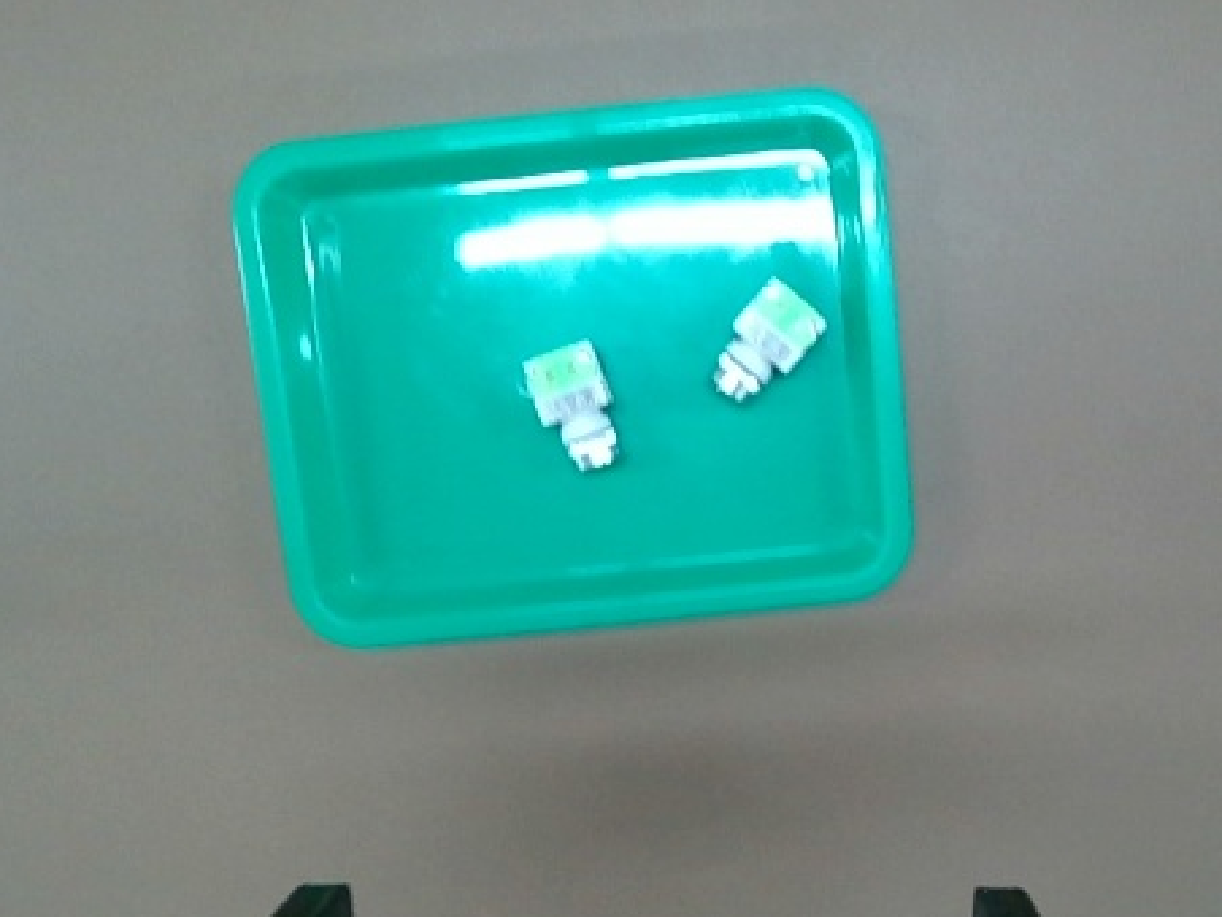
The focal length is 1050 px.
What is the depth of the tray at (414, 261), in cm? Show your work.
Physical size ~ 33.0 cm
Edge pixels: (260, 401), (895, 338)
Apparent size = sqrt((895 - 260)**2 + (401 - 338)**2) = 638 px
Depth = focal length * physical size / apparent size = 1050 * 33.0 / 638 = 54.3 cm
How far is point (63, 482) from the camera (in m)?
0.57
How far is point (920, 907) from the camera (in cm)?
60.7
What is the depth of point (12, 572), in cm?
58.1
